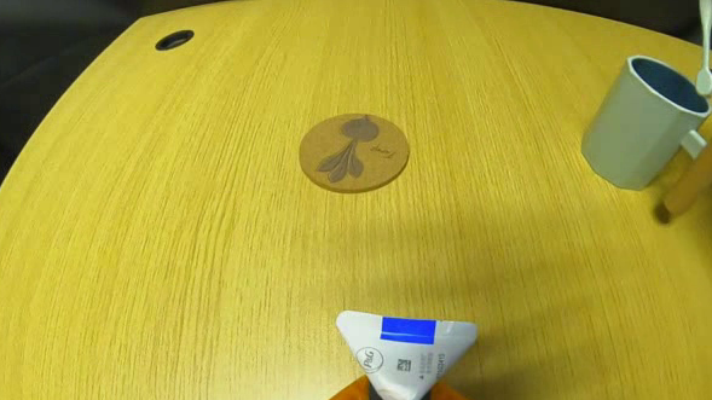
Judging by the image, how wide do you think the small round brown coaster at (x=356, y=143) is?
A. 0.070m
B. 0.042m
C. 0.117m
A
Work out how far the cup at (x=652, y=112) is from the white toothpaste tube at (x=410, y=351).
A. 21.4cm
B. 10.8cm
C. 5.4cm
A
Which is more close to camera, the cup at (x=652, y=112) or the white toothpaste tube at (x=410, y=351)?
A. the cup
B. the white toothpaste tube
B
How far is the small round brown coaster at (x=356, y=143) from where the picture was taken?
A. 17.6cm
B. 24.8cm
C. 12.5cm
B
